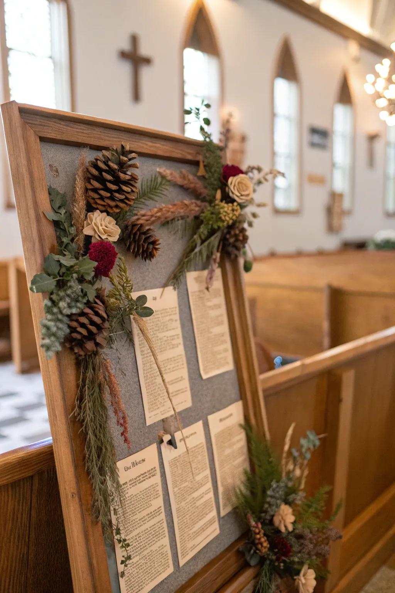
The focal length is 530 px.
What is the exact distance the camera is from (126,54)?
554cm

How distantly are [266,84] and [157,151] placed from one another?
7020 mm

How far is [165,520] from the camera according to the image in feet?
3.69

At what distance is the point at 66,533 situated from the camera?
0.91 m

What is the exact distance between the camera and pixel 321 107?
880cm

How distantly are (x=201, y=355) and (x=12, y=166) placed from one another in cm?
63

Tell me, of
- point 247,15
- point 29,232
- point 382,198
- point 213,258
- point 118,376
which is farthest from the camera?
point 382,198

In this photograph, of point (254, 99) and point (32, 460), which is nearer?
point (32, 460)

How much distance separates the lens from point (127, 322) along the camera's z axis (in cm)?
105

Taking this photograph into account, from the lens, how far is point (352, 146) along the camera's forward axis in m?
9.94

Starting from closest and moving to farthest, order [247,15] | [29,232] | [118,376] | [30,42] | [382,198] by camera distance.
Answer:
[29,232] → [118,376] → [30,42] → [247,15] → [382,198]

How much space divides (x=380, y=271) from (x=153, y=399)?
10.6 ft

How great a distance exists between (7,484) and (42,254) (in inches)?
17.4

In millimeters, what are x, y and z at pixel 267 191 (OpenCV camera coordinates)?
(1026, -1541, 7766)

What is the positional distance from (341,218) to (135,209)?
8787 millimetres

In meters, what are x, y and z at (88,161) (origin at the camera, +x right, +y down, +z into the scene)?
(-0.20, -0.25, 0.99)

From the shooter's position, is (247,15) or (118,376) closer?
(118,376)

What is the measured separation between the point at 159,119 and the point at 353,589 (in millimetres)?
5145

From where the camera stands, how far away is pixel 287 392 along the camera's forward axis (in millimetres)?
1693

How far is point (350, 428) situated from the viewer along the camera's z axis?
6.77 ft

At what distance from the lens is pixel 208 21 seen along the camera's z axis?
6.55 meters

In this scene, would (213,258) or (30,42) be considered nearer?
(213,258)

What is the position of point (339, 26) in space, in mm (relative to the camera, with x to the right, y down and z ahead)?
(2327, -4429, 8695)
